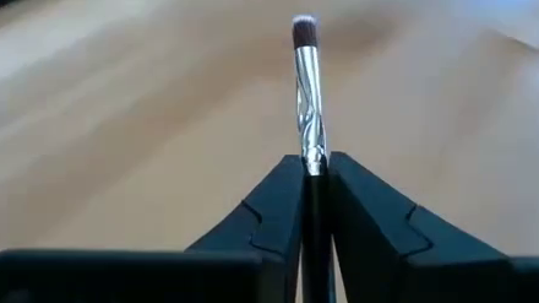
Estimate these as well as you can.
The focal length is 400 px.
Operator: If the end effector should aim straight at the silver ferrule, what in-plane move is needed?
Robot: Right: 0.3 cm, up: 0.8 cm
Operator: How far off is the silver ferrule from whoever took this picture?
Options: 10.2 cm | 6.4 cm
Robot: 10.2 cm
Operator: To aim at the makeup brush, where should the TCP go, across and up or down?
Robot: Right: 0.2 cm, down: 0.5 cm
